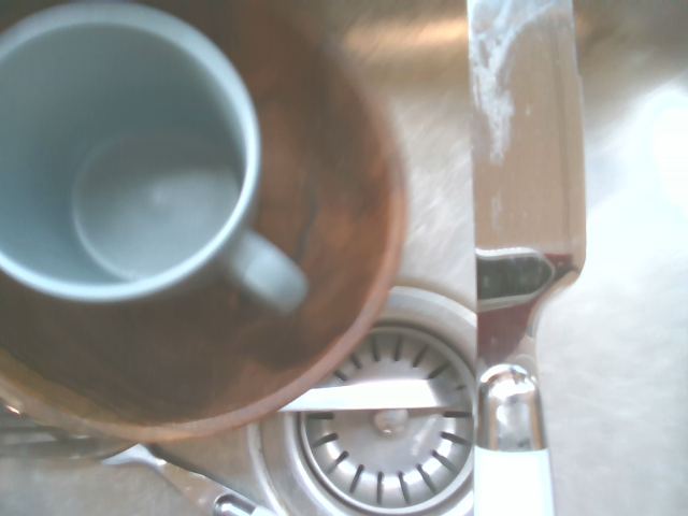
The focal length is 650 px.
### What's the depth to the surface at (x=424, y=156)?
32.4 centimetres

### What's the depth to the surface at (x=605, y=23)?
34.0 centimetres

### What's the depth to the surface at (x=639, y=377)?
31.3 centimetres

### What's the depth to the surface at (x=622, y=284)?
32.0 centimetres

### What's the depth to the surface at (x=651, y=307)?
31.8 centimetres

